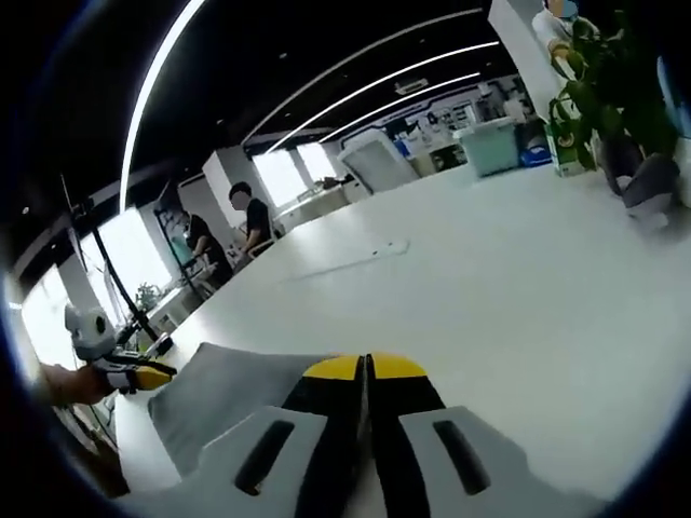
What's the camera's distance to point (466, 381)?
about 12.4 cm
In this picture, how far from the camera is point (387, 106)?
about 533.4 cm
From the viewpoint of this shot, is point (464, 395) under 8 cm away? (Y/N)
N
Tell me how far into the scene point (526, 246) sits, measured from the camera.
about 21.0 cm
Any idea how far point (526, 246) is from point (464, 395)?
about 18.4 cm
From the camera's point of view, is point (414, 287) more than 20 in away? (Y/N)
N
